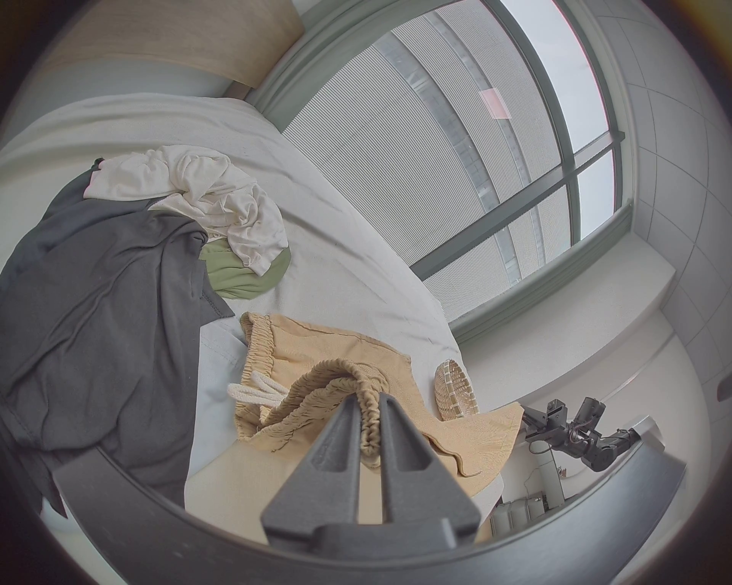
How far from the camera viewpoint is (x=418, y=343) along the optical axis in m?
0.71

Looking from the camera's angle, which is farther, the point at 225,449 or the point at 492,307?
the point at 492,307

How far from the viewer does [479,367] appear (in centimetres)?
178.4

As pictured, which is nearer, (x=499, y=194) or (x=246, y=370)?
(x=246, y=370)

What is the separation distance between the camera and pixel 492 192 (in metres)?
1.19

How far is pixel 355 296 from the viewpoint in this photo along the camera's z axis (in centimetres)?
51.6

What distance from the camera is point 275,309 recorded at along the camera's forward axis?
0.29 metres

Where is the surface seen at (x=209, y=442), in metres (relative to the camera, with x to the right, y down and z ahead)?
(-0.146, 0.140, 0.125)

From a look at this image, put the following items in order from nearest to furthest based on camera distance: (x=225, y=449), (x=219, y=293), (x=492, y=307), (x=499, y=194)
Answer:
1. (x=225, y=449)
2. (x=219, y=293)
3. (x=499, y=194)
4. (x=492, y=307)

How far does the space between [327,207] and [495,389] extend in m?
2.08

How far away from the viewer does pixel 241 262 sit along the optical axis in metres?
0.26

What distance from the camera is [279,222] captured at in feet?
1.15

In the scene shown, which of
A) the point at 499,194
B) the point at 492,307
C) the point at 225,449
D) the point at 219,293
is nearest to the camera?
the point at 225,449

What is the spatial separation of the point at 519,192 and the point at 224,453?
6.299ft

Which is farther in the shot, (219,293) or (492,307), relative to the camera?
(492,307)

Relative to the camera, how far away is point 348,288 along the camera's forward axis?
503 mm

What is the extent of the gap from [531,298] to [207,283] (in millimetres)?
2311

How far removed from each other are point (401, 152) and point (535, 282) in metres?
1.61

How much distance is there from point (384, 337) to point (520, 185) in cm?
158.8

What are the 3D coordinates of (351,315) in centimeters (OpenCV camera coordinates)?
(-3.2, 5.2, 45.4)

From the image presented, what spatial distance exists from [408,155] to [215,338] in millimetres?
1285

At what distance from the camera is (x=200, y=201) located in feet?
0.69

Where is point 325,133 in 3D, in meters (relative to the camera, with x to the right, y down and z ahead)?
(-0.221, -0.880, 0.895)
